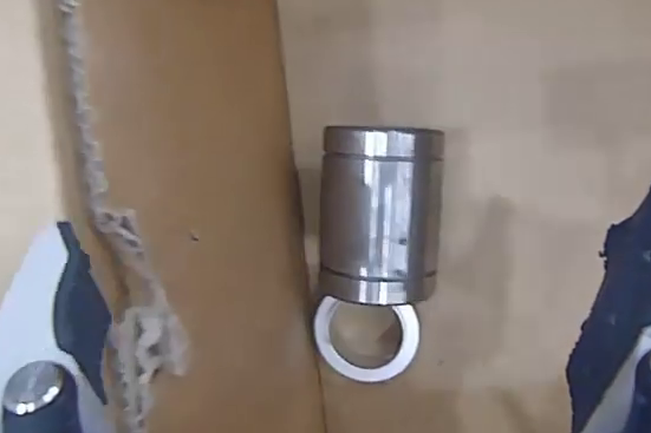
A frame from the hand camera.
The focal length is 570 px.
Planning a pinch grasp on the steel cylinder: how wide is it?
1.9 in

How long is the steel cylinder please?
2.7 in

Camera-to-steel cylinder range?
8.4 in

